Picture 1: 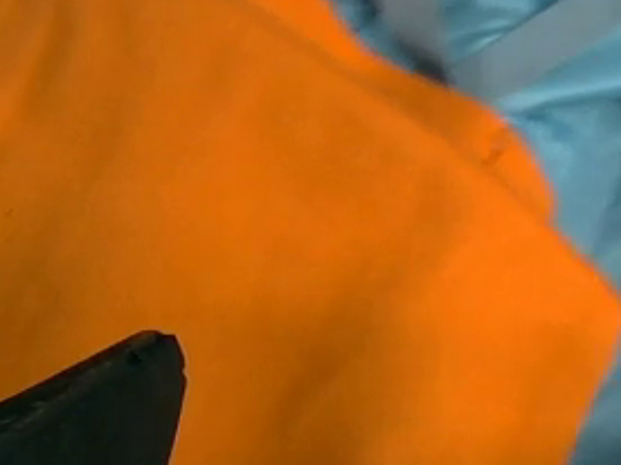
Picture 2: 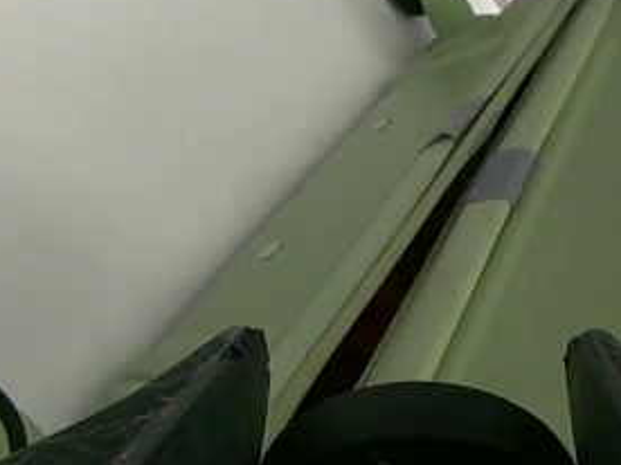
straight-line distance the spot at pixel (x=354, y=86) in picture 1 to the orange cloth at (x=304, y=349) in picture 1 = 4 inches
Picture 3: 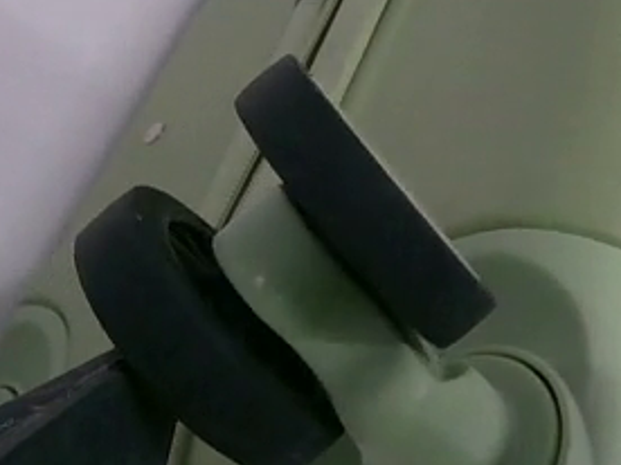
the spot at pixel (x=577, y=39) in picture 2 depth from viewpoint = 14 inches
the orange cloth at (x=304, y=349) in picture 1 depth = 12 inches
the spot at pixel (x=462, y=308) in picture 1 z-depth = 13 inches
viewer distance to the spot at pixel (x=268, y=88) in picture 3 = 5 inches
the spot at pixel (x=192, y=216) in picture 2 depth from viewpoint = 14 inches
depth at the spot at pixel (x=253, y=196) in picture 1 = 12 inches
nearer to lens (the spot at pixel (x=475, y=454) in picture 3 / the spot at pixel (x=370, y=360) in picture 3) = the spot at pixel (x=370, y=360) in picture 3
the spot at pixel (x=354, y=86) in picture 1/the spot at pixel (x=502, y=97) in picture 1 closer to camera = the spot at pixel (x=354, y=86) in picture 1
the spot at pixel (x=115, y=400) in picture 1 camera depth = 5 inches
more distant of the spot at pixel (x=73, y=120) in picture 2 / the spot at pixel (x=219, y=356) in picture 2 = the spot at pixel (x=73, y=120) in picture 2
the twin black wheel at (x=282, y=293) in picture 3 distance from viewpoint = 5 inches
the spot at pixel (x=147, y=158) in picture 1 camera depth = 12 inches
